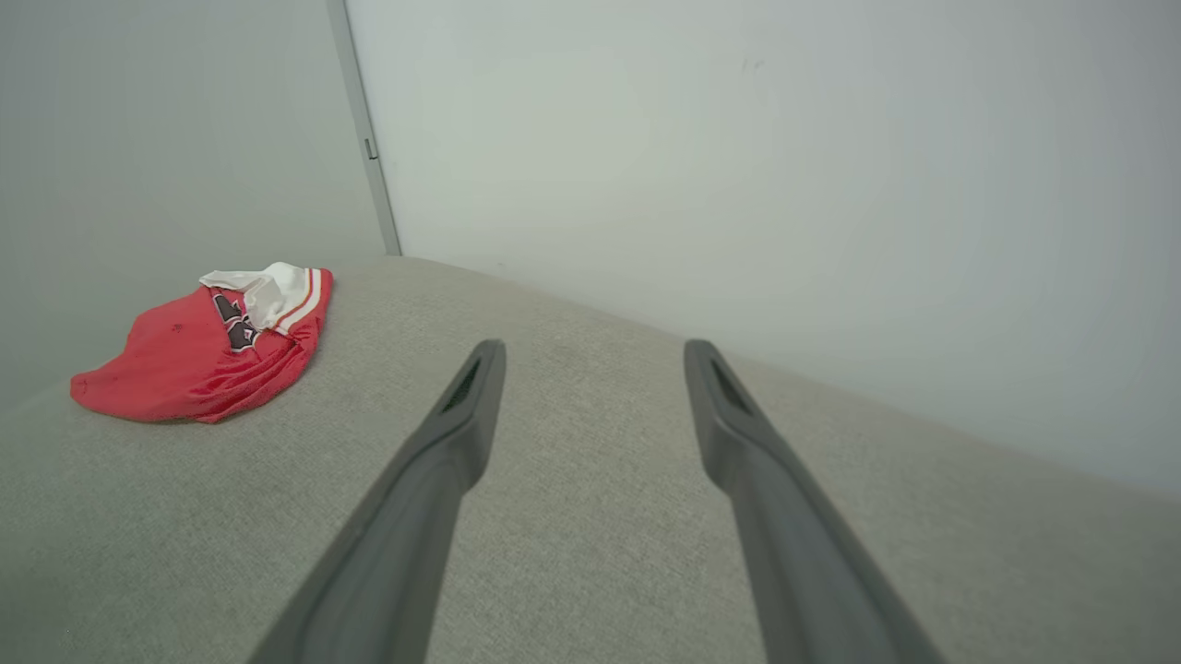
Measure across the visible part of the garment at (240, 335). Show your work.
Real span ~ 23.8 cm
Endpoints: (111, 415), (332, 279)
Span in pixels = sqrt((332 - 111)**2 + (415 - 279)**2) = 259 px
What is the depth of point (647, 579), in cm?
23.6
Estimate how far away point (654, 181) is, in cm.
56.7
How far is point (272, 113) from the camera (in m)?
0.661
